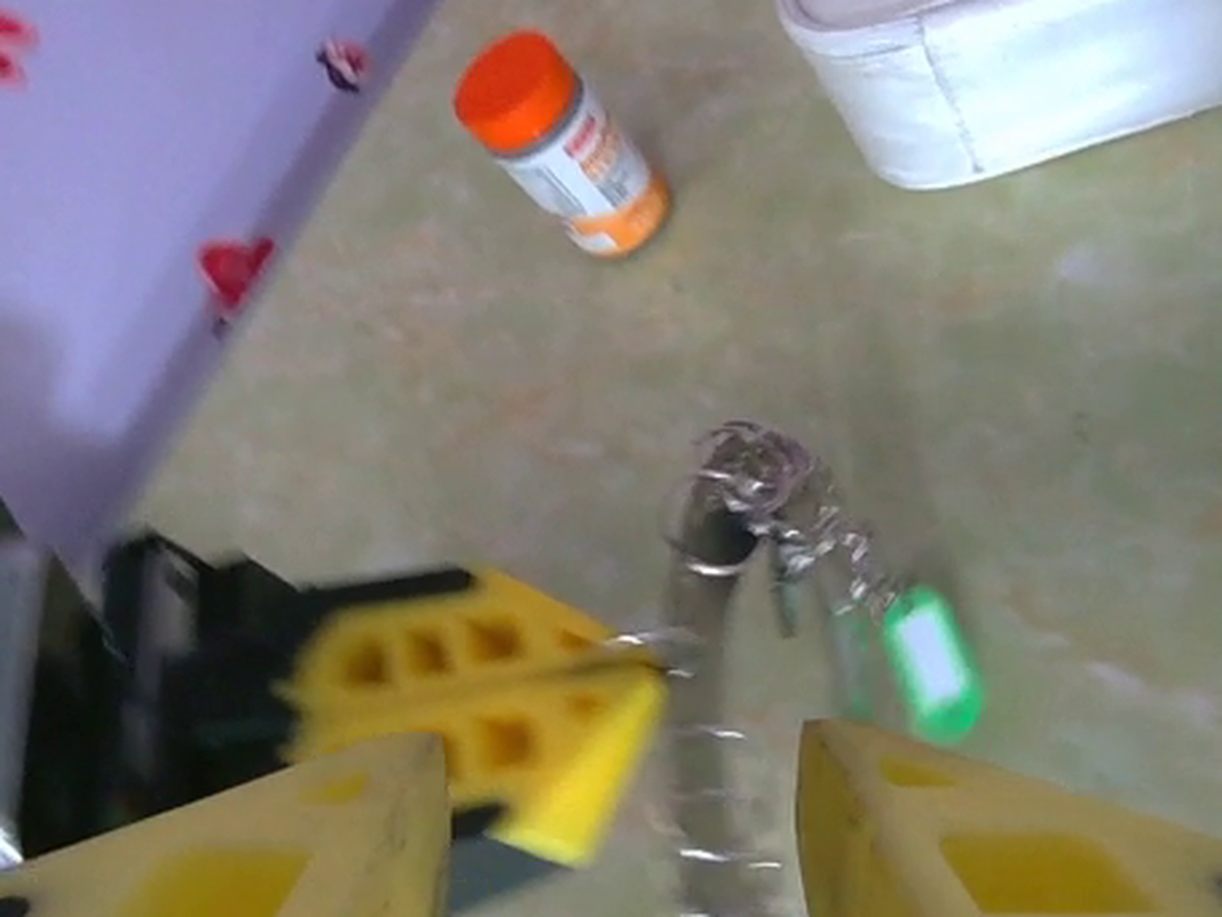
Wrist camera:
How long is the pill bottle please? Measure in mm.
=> 114
